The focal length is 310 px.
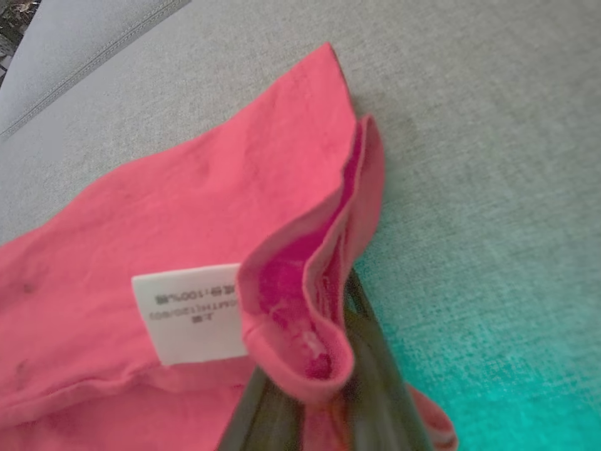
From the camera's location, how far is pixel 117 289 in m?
0.12

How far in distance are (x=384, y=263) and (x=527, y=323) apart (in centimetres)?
4.2

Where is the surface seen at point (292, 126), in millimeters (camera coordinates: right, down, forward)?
(-3, -36, 116)

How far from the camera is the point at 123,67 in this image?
0.828ft

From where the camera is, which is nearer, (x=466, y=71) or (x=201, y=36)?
(x=466, y=71)

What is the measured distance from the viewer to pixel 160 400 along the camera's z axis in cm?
9.9

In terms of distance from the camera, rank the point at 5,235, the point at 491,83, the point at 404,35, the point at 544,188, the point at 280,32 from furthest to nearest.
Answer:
the point at 5,235
the point at 280,32
the point at 404,35
the point at 491,83
the point at 544,188

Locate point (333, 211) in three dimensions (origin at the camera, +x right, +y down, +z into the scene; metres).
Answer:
(0.009, -0.004, 0.086)

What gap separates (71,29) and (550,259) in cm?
64.2

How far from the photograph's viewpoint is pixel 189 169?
5.35 inches

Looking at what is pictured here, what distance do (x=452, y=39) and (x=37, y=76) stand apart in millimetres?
604

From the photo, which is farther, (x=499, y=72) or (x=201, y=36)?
(x=201, y=36)

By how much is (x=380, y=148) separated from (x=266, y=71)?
8.8 centimetres

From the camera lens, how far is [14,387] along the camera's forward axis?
0.385 ft

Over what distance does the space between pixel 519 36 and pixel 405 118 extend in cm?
5.1

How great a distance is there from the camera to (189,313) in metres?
0.08

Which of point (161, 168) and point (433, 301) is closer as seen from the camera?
point (433, 301)

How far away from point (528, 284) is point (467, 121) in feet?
0.19

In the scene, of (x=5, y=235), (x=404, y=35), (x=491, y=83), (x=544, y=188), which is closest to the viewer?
(x=544, y=188)

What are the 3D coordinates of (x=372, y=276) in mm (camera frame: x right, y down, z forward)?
(23, 16, 95)

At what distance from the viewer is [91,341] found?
113 mm

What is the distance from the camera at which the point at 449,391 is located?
75 mm

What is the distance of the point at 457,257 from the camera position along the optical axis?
0.287 ft
